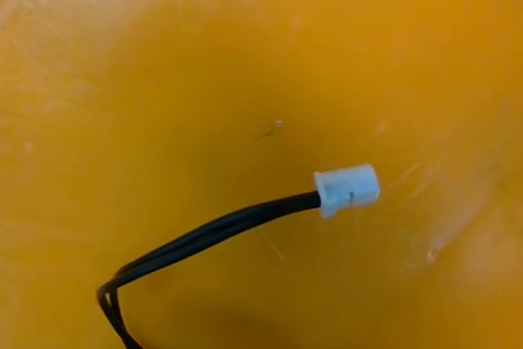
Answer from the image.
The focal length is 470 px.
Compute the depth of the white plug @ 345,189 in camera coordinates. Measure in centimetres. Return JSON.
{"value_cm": 10.2}
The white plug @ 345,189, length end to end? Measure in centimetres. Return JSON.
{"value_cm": 1.3}
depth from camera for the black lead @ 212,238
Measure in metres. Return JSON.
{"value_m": 0.102}
